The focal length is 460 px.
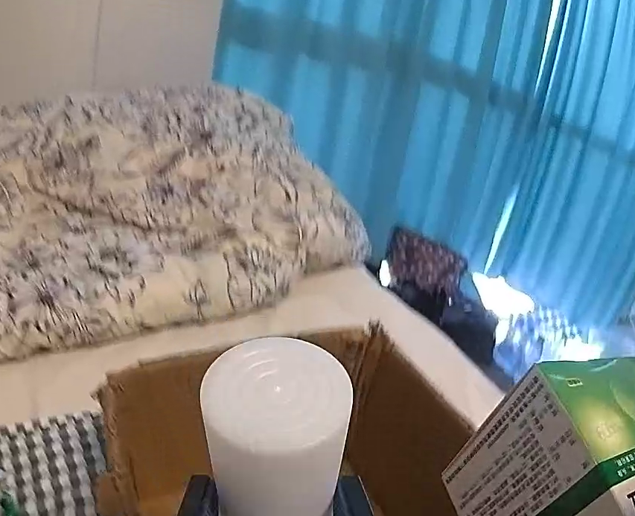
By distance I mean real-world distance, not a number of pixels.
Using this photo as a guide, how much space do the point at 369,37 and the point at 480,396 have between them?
4.433ft

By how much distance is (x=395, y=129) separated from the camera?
1775 mm

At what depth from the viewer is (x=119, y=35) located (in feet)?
3.463

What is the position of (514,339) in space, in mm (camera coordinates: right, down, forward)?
(790, 287, 1694)

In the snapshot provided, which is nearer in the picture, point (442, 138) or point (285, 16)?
point (285, 16)

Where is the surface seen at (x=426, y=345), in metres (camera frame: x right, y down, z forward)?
(0.155, 0.118, 0.632)

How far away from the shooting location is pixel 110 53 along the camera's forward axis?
1.065 metres

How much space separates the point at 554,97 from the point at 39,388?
7.746 ft

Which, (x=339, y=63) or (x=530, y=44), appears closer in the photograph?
(x=339, y=63)

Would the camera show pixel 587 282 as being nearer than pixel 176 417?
No

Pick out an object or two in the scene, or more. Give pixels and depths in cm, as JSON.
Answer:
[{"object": "open cardboard box", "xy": [410, 414], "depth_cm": 33.7}, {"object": "white bottle", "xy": [276, 459], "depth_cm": 7.9}, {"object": "carton", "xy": [589, 473], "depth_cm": 10.8}]

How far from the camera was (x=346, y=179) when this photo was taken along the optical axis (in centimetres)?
176.5

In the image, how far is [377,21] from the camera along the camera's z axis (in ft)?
4.855

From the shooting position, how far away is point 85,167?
0.673m

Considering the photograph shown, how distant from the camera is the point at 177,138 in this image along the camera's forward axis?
750 mm

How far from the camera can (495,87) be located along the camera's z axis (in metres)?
1.895

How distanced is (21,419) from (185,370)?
25.7 centimetres

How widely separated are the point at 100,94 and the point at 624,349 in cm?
180.5
